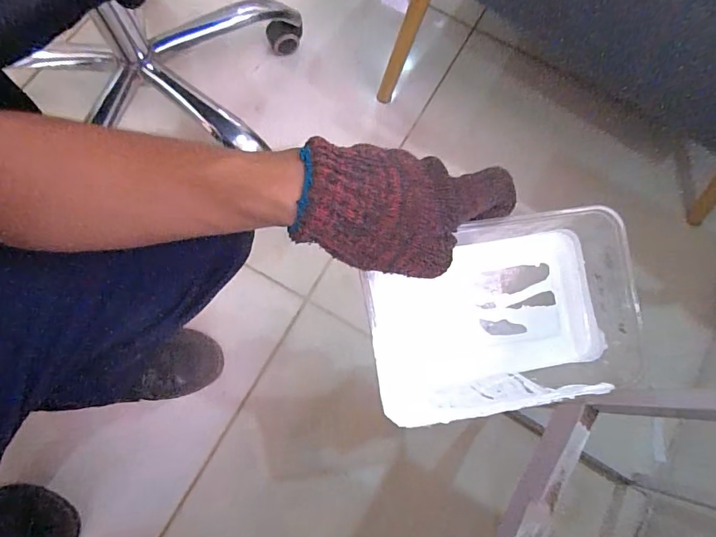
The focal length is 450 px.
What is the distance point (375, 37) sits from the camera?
2.785 ft

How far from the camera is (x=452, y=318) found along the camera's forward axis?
32.4 centimetres

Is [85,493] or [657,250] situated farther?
[657,250]

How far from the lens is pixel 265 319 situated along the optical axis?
2.230ft

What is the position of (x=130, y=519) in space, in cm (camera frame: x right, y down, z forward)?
(-30.8, 34.1, 60.6)

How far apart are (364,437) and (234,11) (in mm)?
680

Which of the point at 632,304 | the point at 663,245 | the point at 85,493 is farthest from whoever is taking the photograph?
the point at 663,245

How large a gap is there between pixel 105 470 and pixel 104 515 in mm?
58

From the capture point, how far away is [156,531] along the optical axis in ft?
1.990

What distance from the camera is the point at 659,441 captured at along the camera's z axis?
2.261ft

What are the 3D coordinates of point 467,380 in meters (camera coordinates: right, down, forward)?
(0.078, 0.080, 0.319)

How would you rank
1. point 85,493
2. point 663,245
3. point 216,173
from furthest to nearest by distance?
1. point 663,245
2. point 85,493
3. point 216,173

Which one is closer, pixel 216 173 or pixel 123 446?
pixel 216 173

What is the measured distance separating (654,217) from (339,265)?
0.566 meters

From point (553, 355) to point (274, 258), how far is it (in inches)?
18.42

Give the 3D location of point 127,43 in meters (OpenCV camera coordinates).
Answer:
(-0.315, -0.307, 0.611)

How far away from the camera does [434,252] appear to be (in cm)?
25.9

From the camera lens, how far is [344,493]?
61.3cm

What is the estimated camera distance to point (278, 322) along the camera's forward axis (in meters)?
0.683

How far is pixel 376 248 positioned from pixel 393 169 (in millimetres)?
44

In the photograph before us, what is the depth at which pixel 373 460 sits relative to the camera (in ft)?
2.046

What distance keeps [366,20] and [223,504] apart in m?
0.866

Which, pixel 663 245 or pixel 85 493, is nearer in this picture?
pixel 85 493
